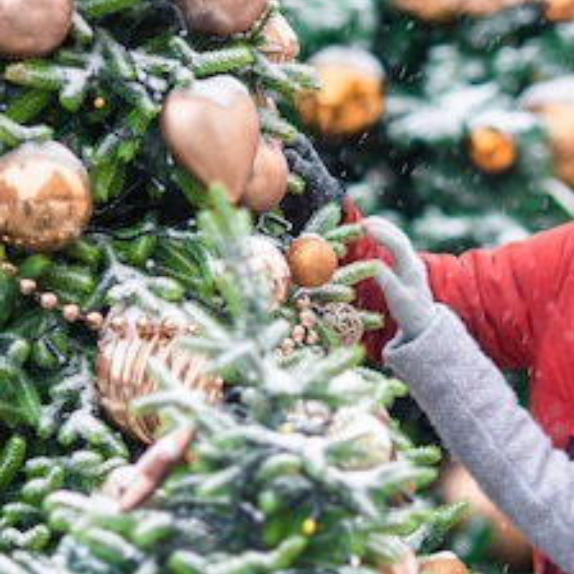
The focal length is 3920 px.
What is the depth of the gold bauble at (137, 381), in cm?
419.2
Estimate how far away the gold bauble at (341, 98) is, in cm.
536.1
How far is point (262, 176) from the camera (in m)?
4.328
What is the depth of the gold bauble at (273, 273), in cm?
428.6
